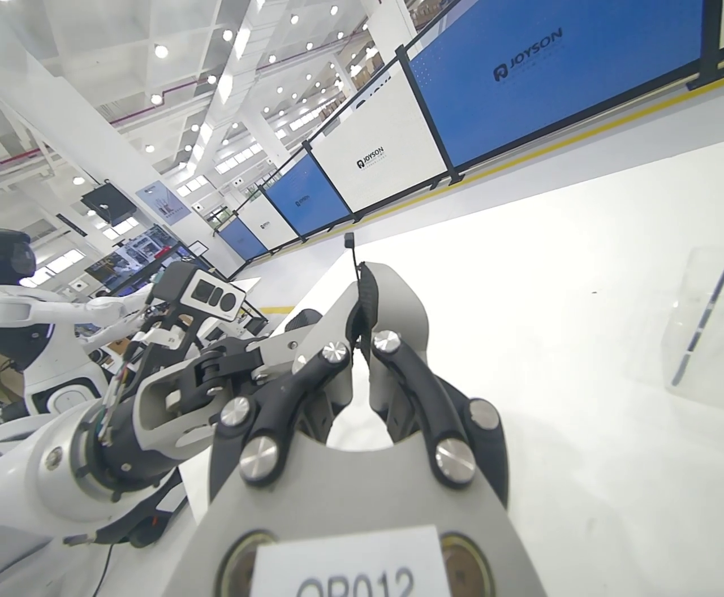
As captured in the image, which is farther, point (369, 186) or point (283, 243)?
point (283, 243)

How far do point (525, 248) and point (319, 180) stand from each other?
3.014 m

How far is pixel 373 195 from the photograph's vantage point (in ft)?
9.336

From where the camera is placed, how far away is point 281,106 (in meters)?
5.174

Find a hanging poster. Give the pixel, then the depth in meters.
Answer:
(162,204), 4.597 meters

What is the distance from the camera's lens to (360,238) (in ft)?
8.561

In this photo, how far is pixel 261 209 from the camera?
12.613ft

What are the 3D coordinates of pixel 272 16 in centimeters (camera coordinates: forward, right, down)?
(426.7, -157.5, -454.6)

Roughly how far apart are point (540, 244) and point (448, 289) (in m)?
0.121

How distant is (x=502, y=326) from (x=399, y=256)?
0.274 meters

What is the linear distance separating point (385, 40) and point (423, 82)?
470.7 cm

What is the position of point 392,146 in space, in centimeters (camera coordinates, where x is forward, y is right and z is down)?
(236.7, 25.7, -129.3)

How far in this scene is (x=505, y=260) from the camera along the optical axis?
329 mm

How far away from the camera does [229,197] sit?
215.23 inches

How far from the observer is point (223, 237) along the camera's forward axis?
492.9 cm

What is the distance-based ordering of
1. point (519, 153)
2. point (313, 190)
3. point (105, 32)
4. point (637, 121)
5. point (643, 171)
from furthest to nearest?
1. point (105, 32)
2. point (313, 190)
3. point (519, 153)
4. point (637, 121)
5. point (643, 171)

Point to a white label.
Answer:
[353, 577]

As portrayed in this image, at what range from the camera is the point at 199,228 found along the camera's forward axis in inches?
191.99
